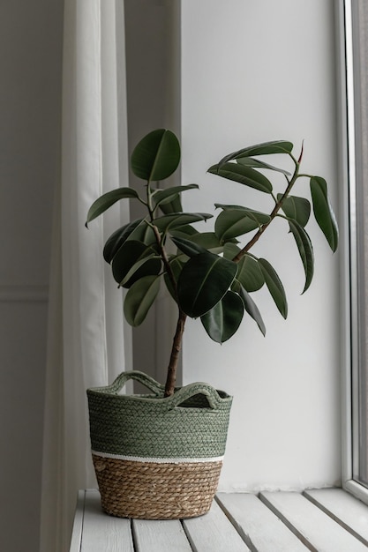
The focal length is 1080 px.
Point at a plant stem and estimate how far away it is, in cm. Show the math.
Pixel: (236, 258)
Opposite edges: (164, 394), (302, 147)
Size in the image = sqrt((302 - 164)^2 + (394 - 147)^2) = 283 px
Physical size ≈ 51.6 cm
Distance from the camera = focal length * physical size / size in the image = 1080 * 51.6 / 283 = 196.9 cm
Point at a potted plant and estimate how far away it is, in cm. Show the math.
Pixel: (203, 287)
Opposite edges: (137, 515), (235, 152)
Size in the image = sqrt((235 - 137)^2 + (515 - 152)^2) = 376 px
Physical size ≈ 66.7 cm
Distance from the camera = focal length * physical size / size in the image = 1080 * 66.7 / 376 = 191.6 cm
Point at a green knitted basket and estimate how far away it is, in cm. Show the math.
Pixel: (158, 447)
Opposite edges: (154, 518), (160, 384)
Size in the image = sqrt((160 - 154)^2 + (518 - 384)^2) = 134 px
Physical size ≈ 23.7 cm
Distance from the camera = focal length * physical size / size in the image = 1080 * 23.7 / 134 = 191.0 cm
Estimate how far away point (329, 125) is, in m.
2.258
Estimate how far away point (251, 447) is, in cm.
220.1
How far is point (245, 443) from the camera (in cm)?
219.7
